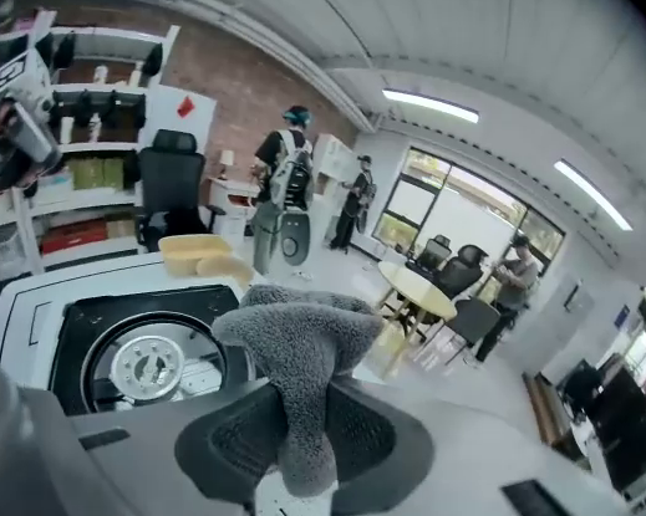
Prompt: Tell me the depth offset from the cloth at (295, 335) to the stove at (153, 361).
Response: Looks like 5 cm.

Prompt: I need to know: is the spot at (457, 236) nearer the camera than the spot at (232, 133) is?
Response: no

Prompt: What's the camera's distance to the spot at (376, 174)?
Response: Roughly 420 cm from the viewpoint.

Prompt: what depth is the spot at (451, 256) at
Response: Maybe 345 cm.

